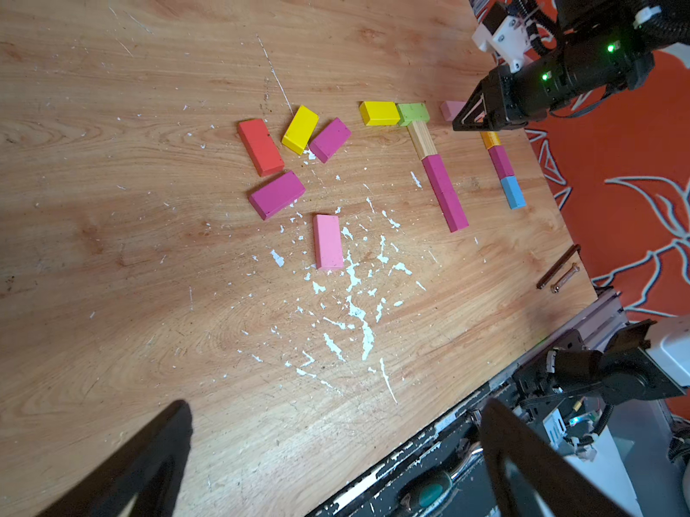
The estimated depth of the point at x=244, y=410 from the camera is 0.270 m.
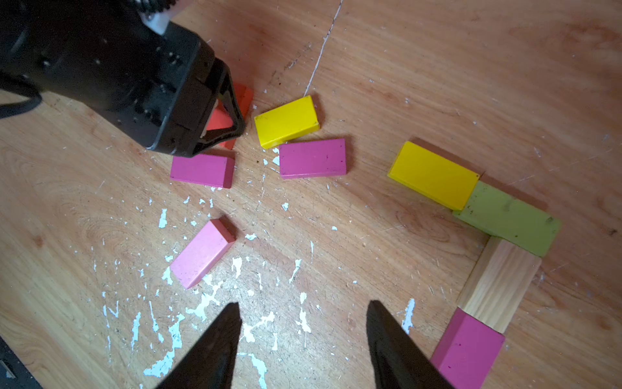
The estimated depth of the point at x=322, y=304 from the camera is 0.201 m.
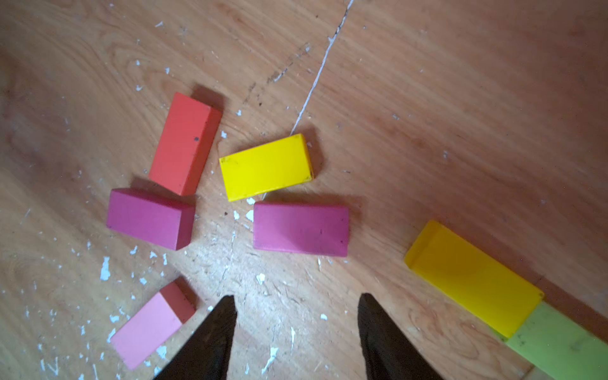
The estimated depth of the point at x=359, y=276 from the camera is 0.145 m.
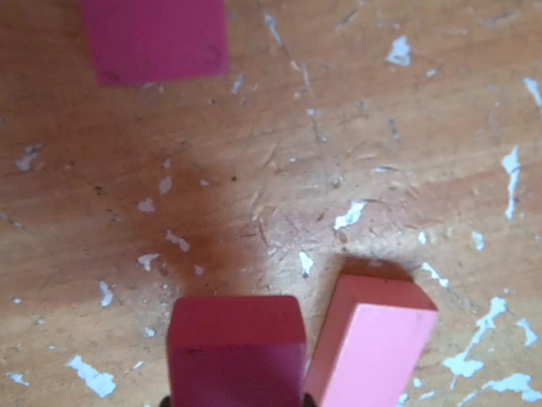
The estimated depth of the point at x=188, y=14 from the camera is 0.071 m.
